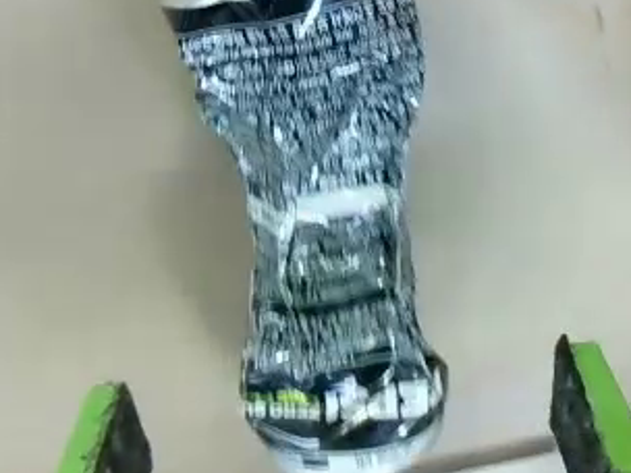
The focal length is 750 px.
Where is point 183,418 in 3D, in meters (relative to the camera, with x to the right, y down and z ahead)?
(-0.044, 0.062, 0.247)

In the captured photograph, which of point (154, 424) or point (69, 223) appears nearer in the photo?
point (69, 223)

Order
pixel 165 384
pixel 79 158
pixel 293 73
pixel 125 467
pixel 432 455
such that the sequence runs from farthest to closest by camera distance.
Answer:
pixel 432 455 > pixel 165 384 > pixel 79 158 > pixel 293 73 > pixel 125 467

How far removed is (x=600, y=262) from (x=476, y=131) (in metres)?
0.07

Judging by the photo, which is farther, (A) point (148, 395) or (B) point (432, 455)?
(B) point (432, 455)

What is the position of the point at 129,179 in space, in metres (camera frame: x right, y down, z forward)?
(-0.053, -0.016, 0.211)

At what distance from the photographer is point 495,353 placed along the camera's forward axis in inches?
9.87

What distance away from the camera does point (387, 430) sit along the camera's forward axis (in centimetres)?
19.1

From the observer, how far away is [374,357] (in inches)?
7.35

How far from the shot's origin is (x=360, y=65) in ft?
0.51

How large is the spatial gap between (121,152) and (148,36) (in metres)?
0.03

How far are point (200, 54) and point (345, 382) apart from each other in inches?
3.47

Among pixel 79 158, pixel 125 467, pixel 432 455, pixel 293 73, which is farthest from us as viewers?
pixel 432 455

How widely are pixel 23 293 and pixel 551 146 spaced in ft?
0.55

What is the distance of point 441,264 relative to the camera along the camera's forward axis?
23.4 centimetres

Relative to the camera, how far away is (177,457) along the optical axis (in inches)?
9.98

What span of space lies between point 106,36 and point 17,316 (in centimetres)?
9.3

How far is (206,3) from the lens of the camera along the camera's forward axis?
0.15 meters

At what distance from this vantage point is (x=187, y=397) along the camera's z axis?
0.24 metres

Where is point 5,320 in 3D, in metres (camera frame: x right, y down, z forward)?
(-0.098, 0.028, 0.224)

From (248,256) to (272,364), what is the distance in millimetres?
45

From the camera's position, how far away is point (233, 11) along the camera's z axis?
14.7 centimetres

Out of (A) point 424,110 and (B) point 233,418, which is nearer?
(A) point 424,110
